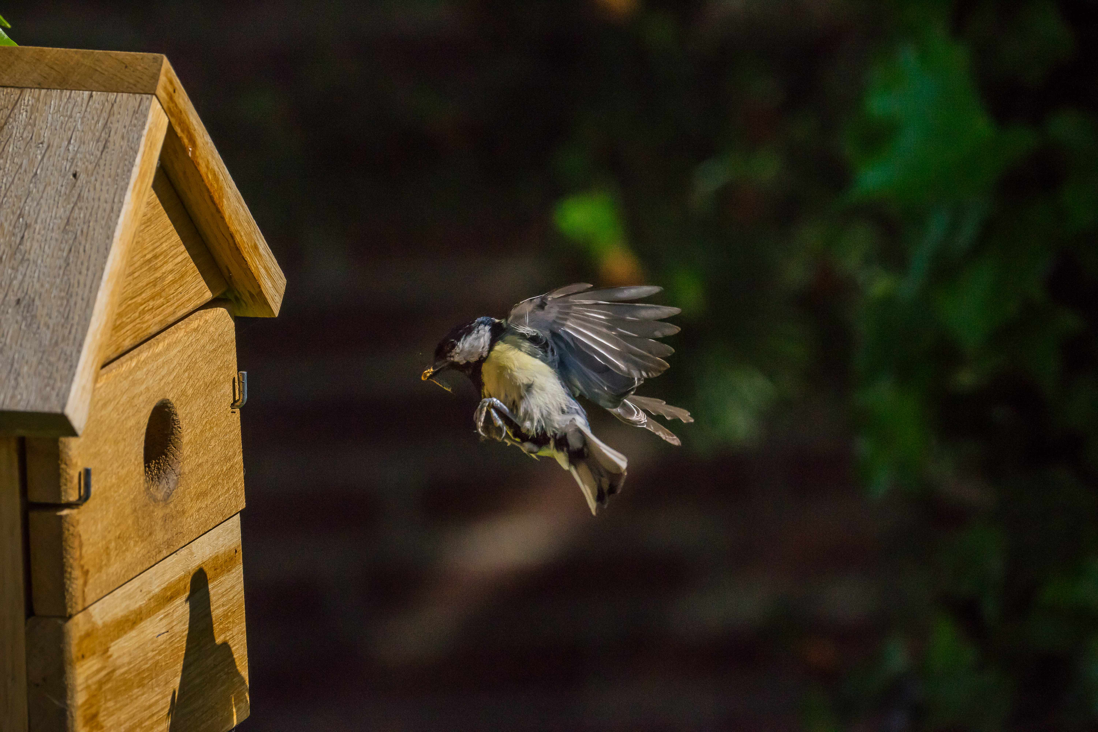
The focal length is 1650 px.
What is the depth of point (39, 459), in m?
0.642
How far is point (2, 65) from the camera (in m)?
0.668
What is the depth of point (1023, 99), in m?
1.149
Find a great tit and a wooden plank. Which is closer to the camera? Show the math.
Great tit: pixel (563, 373), depth ~ 78.1 cm
Wooden plank: pixel (139, 465), depth ~ 69.4 cm
Compare the depths: 69.4 < 78.1
Answer: wooden plank
